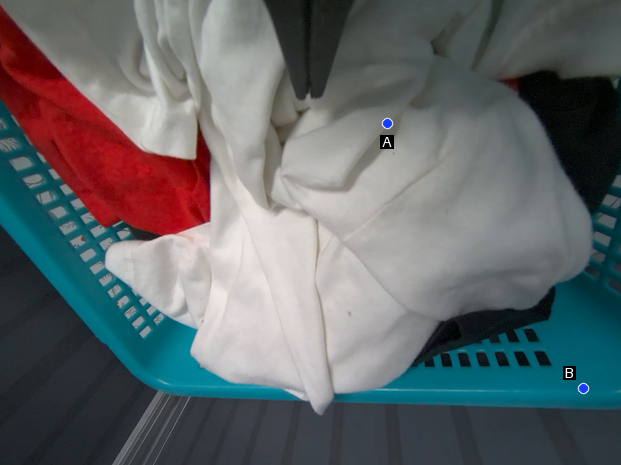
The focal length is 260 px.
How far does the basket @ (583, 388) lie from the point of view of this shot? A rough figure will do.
14 cm
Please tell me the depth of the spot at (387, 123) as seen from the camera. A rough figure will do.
10 cm
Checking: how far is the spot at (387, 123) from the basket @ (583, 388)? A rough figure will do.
17 cm
